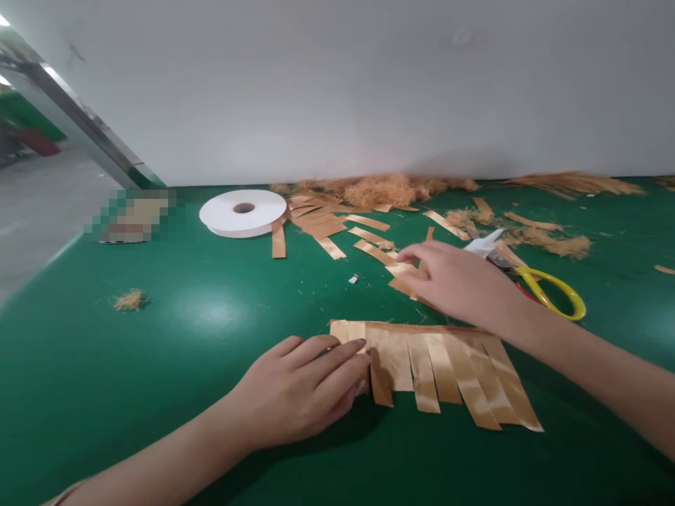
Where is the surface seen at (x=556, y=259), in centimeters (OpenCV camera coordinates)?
(31.9, 1.2, 35.0)

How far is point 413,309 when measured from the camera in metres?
0.284

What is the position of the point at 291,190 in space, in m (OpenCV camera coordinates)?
(-0.095, -0.169, 0.464)

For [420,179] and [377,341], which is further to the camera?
[420,179]

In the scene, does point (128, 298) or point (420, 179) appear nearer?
point (128, 298)

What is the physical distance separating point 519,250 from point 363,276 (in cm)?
24.7

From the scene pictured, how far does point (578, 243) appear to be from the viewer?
0.356 meters

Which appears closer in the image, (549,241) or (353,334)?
(353,334)

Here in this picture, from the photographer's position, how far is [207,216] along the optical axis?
38.3 centimetres

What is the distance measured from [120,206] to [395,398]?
1.895ft

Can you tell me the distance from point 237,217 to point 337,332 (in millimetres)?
297

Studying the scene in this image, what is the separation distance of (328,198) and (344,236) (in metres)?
0.131

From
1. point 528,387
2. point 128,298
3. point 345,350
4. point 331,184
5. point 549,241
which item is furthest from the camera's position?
point 331,184

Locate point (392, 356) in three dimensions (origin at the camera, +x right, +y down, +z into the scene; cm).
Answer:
(5.8, 14.4, 24.1)

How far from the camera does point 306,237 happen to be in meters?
0.374

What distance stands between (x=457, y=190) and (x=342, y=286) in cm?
37.5

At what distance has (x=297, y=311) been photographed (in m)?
0.282

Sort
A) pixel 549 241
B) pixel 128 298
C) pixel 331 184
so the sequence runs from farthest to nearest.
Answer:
pixel 331 184 > pixel 549 241 > pixel 128 298

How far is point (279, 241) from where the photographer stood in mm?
366

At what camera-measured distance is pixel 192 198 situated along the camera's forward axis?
0.407 metres

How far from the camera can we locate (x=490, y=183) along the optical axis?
0.498m

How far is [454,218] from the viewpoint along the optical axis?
396 millimetres

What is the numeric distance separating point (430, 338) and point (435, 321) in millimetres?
27
